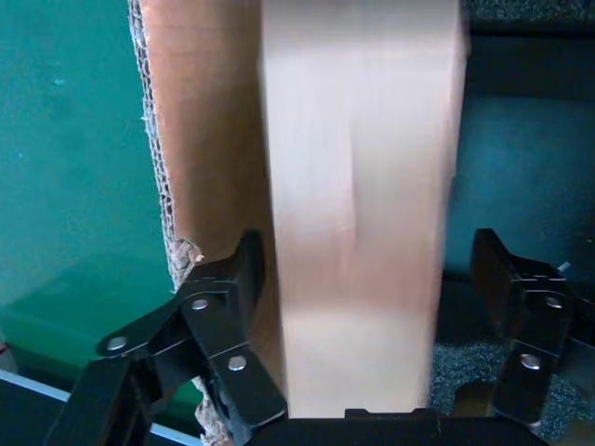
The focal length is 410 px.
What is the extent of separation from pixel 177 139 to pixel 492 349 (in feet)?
0.913

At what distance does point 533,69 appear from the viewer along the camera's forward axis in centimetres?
27.8

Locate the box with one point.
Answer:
(360, 185)

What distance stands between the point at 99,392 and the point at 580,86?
329 millimetres

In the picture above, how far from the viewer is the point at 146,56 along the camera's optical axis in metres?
0.128

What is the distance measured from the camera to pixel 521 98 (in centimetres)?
29.0

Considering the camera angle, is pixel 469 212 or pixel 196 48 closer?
pixel 196 48

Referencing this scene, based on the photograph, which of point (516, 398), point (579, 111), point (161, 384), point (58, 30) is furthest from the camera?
point (58, 30)

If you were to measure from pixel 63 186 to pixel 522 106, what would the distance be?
480 millimetres

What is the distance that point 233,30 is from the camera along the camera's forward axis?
0.162 metres

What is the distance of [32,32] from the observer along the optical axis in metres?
0.430

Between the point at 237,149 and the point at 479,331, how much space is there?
255 mm

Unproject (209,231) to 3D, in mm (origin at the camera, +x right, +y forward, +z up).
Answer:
(-34, 164, -4)

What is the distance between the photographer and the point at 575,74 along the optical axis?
26.7 cm

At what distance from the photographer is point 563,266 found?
0.316 metres

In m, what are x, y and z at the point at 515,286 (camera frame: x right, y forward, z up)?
(0.068, 0.119, -0.020)

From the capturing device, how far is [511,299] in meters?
0.120

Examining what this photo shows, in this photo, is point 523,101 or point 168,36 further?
point 523,101
